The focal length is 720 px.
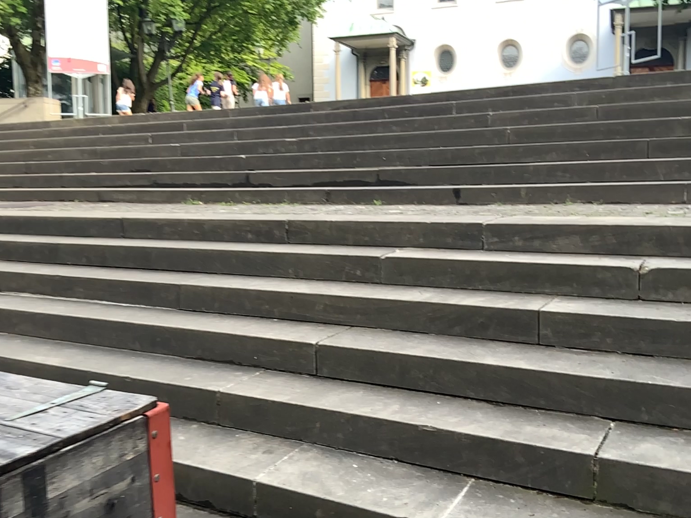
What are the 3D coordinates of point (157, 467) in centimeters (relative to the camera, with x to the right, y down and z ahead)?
(-41, 46, 158)

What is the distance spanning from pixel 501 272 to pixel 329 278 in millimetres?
871

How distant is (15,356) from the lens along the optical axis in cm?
368

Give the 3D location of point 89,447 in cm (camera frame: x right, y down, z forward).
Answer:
(-50, 37, 142)

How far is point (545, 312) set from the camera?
2.92m

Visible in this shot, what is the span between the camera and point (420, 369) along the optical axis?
9.25 ft

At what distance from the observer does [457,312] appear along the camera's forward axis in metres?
3.09

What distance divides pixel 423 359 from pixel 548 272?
2.47ft

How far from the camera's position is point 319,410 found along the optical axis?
2.69 meters

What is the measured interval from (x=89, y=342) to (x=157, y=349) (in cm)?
44

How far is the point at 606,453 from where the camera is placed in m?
2.22

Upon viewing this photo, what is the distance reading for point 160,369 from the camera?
318 cm

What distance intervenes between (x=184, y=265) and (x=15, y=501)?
2908mm

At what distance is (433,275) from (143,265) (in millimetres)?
1826

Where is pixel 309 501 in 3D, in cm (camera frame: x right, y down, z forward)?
(-12, 78, 233)

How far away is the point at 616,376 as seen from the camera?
8.09 feet

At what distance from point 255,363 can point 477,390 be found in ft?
3.29

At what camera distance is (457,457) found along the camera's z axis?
7.95 feet
